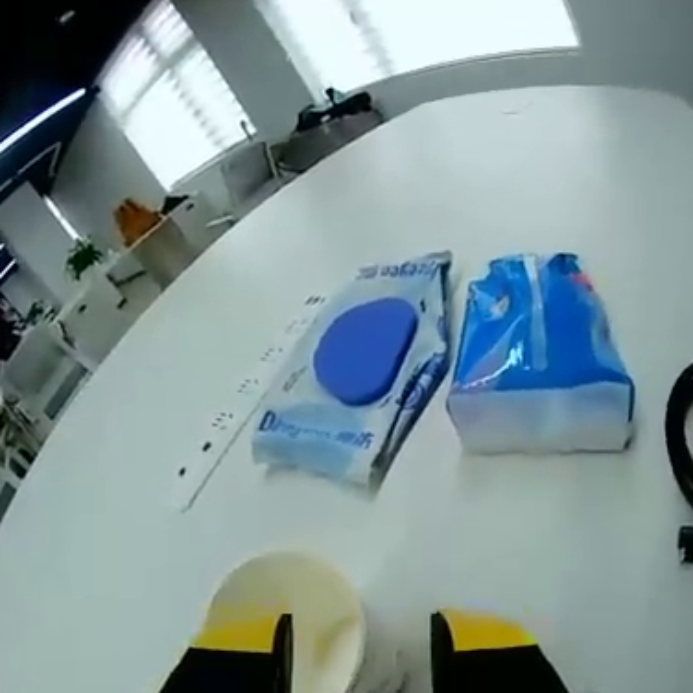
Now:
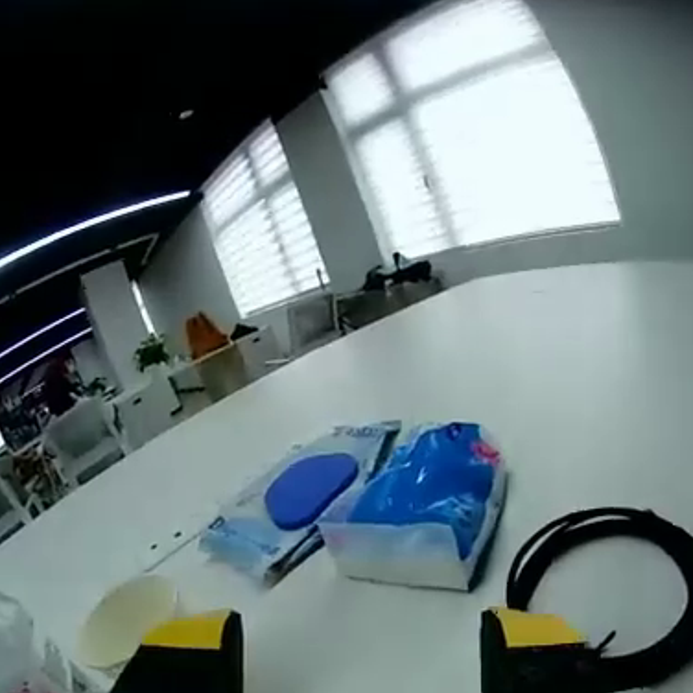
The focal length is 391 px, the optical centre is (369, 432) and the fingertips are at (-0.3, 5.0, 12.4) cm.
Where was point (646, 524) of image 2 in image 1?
out of view
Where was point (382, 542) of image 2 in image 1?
[530, 408]
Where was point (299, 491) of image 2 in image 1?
[356, 355]
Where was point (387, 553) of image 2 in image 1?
[535, 420]
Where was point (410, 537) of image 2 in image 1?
[563, 397]
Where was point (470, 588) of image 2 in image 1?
[626, 448]
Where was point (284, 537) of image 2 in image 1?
[366, 418]
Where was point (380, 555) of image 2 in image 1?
[526, 423]
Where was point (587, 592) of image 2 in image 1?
out of view
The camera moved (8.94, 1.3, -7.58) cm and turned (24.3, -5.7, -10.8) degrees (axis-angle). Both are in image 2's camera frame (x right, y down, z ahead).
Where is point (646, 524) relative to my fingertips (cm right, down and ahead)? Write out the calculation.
In image 1: out of view, so can't triangulate
Depth by eye ≈ 20.2 cm
Right of the camera ≈ 18.0 cm
Down from the camera ≈ 6.0 cm
From the fingertips = (right, down, depth) - fingertips = (18.0, 6.0, 20.2) - (-0.3, 5.0, 12.4) = (18.3, 1.0, 7.8) cm
Between the fingers? no
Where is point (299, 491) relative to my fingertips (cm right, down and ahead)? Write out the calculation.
In image 1: (356, 355)
Lens distortion: small
Without the rotation = (356, 355) rotated by (-24.3, 5.7, 10.8) degrees = (394, 525)
Disparity in x = 394 - 299 = 95 px
Pixels from centre = 394 - 369 = 25 px
Depth = (focal length × move right - pixels from centre × move ahead) / disparity = (391 × 8.94 - 25 × (-7.58)) / 95 = (3495.54 - (-189.5)) / 95 = 3685.04 / 95 = 38.8 cm
Right of the camera ≈ -7.1 cm
Down from the camera ≈ 6.0 cm
From the fingertips = (right, down, depth) - fingertips = (-7.1, 6.0, 38.8) - (-0.3, 5.0, 12.4) = (-6.8, 1.0, 26.4) cm
Between the fingers? no
